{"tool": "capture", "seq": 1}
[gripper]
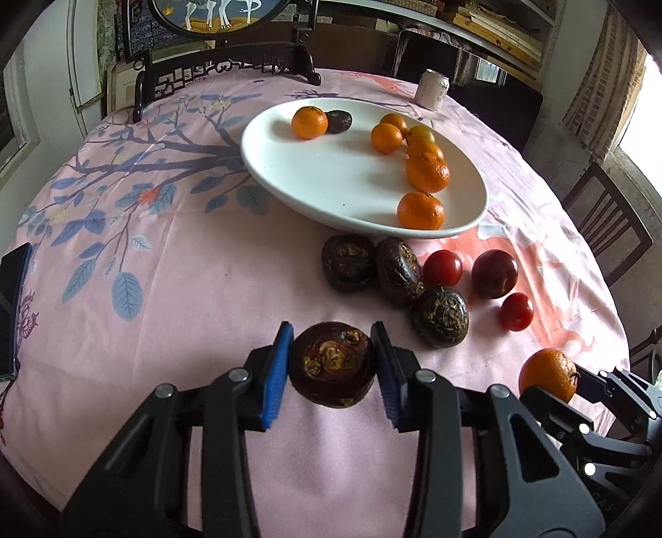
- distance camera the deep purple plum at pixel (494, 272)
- 16.2cm
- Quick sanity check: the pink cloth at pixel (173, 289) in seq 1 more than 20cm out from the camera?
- No
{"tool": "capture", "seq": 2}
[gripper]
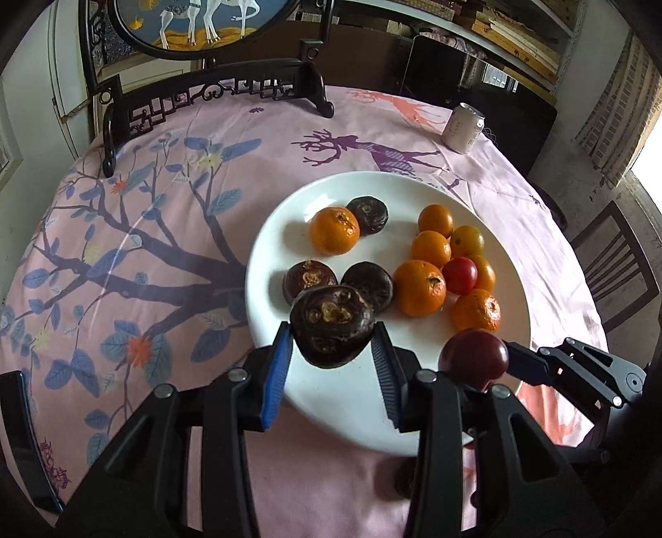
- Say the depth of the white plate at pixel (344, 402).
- 14.8cm
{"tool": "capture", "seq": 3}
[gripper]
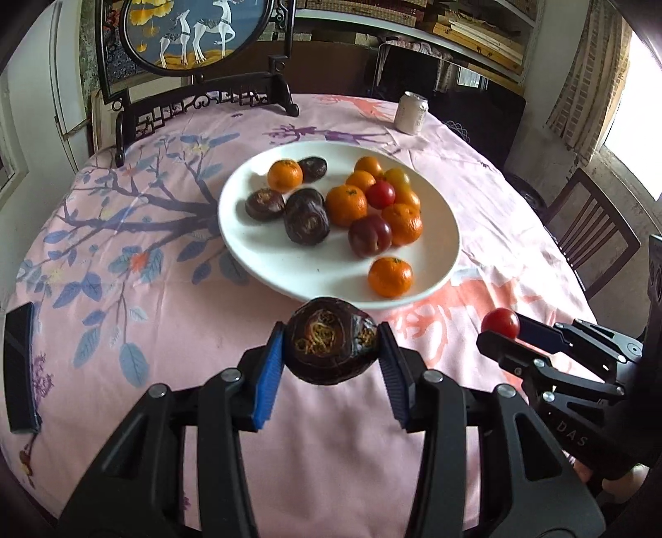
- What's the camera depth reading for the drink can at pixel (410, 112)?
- 45.3cm
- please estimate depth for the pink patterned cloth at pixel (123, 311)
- 17.3cm
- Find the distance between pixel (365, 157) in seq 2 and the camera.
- 32.0cm
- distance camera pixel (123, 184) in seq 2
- 24.0cm
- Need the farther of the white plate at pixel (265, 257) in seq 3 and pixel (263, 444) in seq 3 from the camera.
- The white plate at pixel (265, 257) in seq 3
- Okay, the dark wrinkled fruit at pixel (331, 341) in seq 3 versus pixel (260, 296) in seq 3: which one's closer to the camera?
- The dark wrinkled fruit at pixel (331, 341) in seq 3
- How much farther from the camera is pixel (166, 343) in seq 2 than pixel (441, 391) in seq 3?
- 9.1cm
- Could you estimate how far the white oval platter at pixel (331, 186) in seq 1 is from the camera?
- 22.1cm
